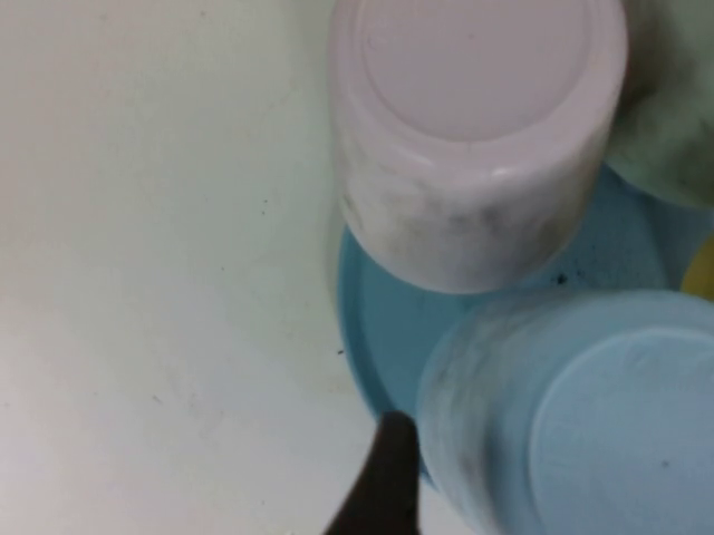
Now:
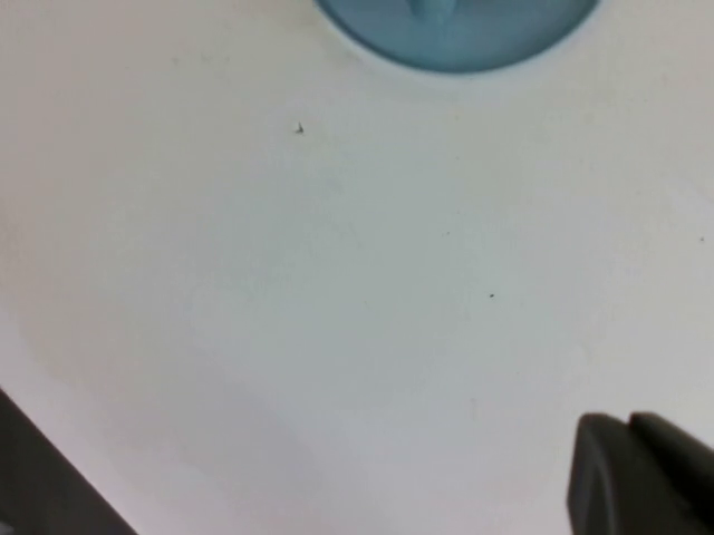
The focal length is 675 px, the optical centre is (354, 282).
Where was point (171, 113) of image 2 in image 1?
[143, 469]
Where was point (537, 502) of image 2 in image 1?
out of view
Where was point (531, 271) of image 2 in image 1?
out of view
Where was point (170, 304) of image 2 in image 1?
out of view
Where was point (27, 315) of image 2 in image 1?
out of view
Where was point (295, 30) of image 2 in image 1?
[331, 390]
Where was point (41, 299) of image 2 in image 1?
out of view
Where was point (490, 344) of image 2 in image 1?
out of view
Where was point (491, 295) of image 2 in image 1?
out of view
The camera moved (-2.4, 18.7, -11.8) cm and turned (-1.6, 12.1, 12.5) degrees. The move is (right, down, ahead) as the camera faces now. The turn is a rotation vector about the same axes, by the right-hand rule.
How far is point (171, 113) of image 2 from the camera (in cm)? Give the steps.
In image 1: (143, 469)
Lens distortion: small
Without the rotation = (143, 469) rotated by (1.6, -12.1, -12.5) degrees = (26, 525)
Disparity in y = 525 - 113 = 412 px
Pixels from centre = 525 - 282 = 243 px
Depth = (focal length * move down - pixels from centre * move ahead) / disparity = (675 * 18.7 - 243 * (-11.8)) / 412 = (12622.5 - (-2867.4)) / 412 = 15489.9 / 412 = 37.6 cm
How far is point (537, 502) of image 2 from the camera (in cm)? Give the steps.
In image 1: out of view, so can't triangulate
Estimated depth ~ 36.4 cm
